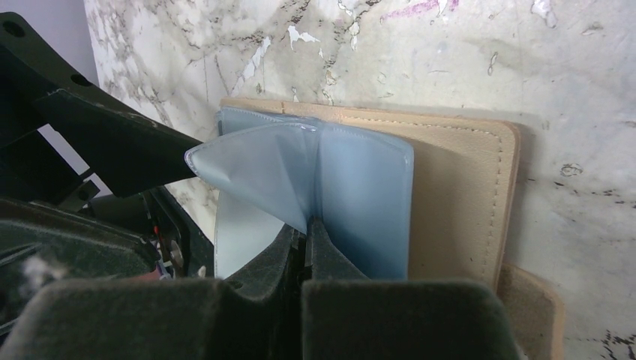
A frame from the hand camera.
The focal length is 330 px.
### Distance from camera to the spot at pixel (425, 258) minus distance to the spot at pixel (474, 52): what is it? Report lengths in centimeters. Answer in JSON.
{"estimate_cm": 2.3}

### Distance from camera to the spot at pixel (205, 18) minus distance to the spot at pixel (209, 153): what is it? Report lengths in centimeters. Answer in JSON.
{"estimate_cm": 5.0}

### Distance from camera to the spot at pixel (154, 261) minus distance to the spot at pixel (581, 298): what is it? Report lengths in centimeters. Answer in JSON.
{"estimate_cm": 3.4}

